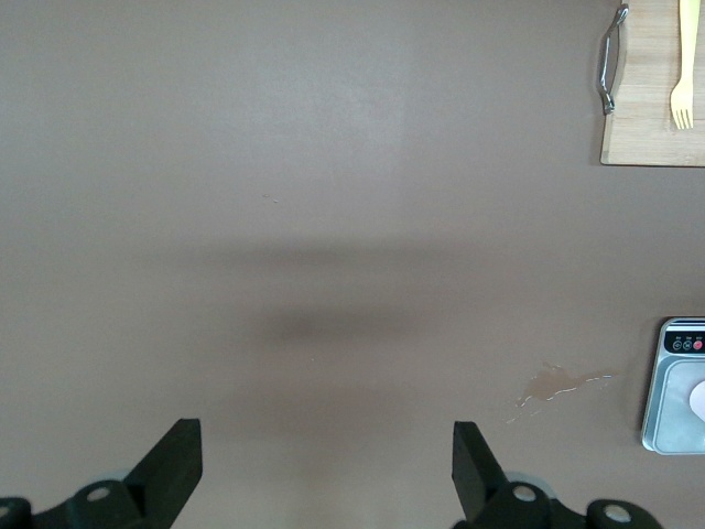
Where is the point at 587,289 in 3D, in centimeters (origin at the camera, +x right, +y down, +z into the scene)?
(31.3, 2.7, 57.3)

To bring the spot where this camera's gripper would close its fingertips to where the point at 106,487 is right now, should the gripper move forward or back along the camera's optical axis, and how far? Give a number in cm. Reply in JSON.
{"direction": "back", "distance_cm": 5.9}

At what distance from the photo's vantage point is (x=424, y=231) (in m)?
0.545

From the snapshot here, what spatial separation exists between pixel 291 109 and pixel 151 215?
21.6 centimetres

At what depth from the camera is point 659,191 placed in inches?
21.54

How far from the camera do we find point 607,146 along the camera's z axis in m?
0.529

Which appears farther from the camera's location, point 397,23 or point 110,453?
point 110,453

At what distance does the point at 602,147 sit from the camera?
1.742 feet

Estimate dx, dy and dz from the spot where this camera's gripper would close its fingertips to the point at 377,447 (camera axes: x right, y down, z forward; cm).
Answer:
(4.1, 19.5, 44.9)

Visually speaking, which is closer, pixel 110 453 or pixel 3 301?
pixel 3 301

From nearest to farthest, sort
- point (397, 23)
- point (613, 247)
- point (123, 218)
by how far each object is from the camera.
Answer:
point (397, 23), point (123, 218), point (613, 247)

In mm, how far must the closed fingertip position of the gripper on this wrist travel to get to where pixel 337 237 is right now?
392

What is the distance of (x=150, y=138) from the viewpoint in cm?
50.5

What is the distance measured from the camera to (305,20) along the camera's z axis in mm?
484

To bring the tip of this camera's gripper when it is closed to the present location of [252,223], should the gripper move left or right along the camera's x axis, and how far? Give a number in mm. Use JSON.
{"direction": "left", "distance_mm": 118}

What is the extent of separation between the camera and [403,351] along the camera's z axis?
58.1 cm

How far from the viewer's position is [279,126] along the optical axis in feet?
1.669

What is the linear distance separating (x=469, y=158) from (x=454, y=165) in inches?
0.83

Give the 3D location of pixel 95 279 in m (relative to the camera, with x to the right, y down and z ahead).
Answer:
(-0.332, 0.013, 0.540)

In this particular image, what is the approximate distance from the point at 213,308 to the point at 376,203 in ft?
0.822

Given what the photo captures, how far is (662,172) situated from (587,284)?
16.9 centimetres

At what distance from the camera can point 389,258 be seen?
551 millimetres

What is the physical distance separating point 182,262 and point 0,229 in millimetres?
221

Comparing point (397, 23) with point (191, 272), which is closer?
point (397, 23)

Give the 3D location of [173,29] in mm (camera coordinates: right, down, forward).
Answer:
(-207, -272, 479)

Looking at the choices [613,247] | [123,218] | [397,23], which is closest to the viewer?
[397,23]

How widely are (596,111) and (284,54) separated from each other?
0.383 metres
